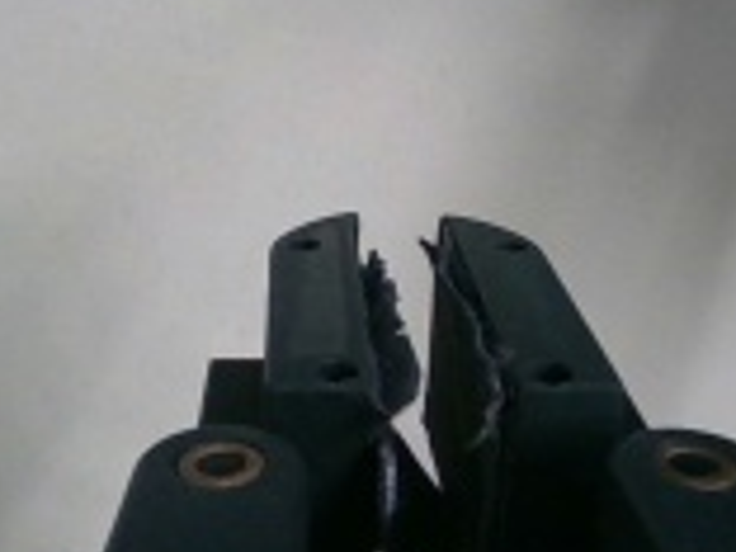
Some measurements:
- Report the depth value at the spot at pixel [653, 68]. Report lengths in centimetres. A rough figure will do.
- around 28 centimeters
- Tell me if the spot at pixel [327, 7] is nearer to the camera than 10 centimeters. Answer yes or no.
- no
- Check which of the spot at pixel [733, 68] and the spot at pixel [181, 370] is farther from the camera.
- the spot at pixel [733, 68]
- depth from camera for the spot at pixel [143, 129]
Report lengths in centimetres. A rough figure will do.
- around 21 centimeters
